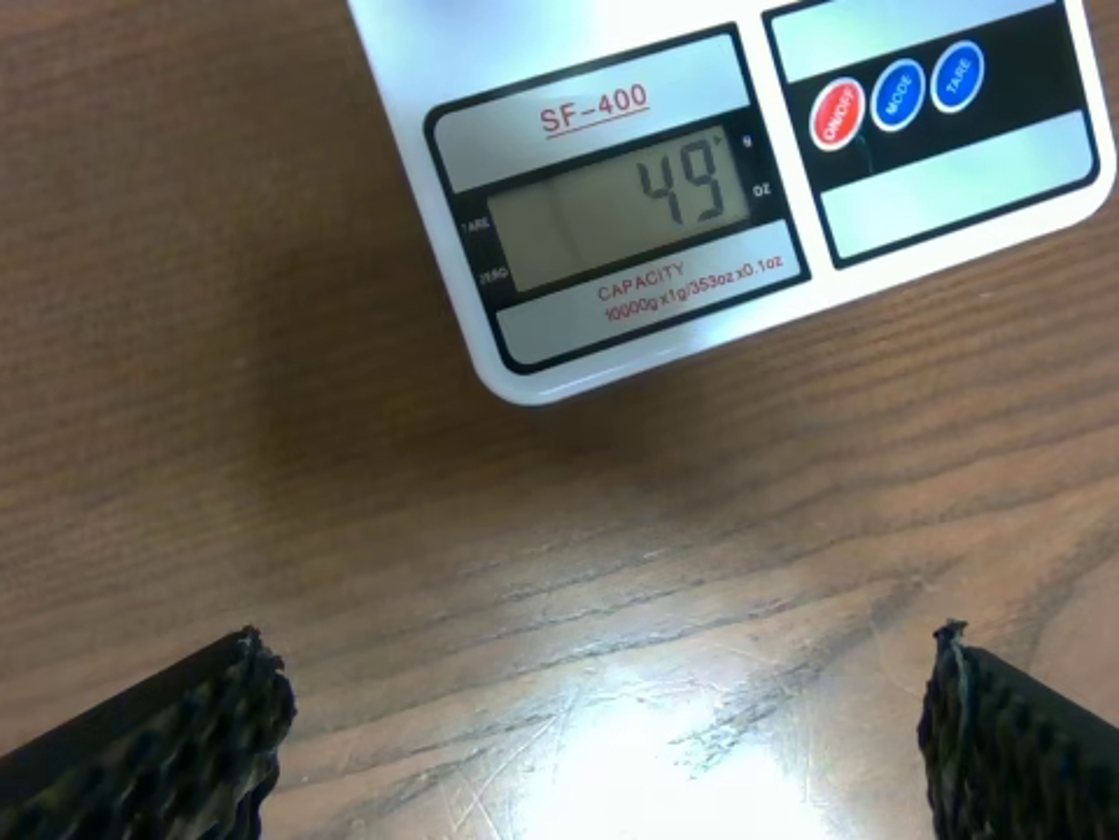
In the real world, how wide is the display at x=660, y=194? 19 mm
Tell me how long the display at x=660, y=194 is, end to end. 50 mm, roughly.
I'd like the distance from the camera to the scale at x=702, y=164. 155 mm.
